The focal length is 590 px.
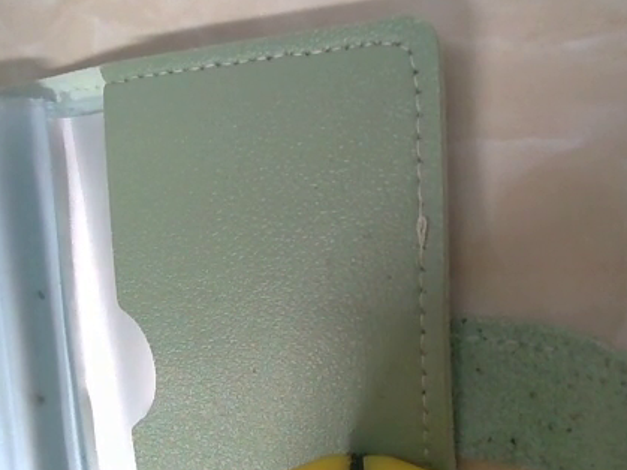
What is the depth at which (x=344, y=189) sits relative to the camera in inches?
3.36

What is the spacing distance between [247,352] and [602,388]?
0.053 meters

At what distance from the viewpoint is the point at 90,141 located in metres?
0.110

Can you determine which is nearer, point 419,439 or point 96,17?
point 419,439

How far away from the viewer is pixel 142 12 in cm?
10.7

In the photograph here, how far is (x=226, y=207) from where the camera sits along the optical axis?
0.094 metres

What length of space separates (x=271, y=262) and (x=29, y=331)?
0.055 metres

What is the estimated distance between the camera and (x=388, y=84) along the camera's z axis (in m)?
0.082

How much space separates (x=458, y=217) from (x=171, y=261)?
47 mm

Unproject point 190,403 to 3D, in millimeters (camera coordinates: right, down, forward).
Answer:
(-21, 29, 101)

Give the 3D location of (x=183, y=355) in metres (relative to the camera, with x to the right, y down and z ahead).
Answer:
(-0.022, 0.020, 0.100)

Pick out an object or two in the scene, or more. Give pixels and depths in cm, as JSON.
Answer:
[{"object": "snap strap", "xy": [581, 452], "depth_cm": 7.7}]

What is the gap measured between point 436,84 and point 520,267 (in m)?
0.028

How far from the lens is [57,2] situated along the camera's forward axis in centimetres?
11.7

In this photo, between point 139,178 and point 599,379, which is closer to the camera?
point 599,379

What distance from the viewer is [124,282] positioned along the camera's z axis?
10.4 cm

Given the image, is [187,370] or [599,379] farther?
[187,370]

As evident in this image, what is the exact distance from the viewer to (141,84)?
99mm
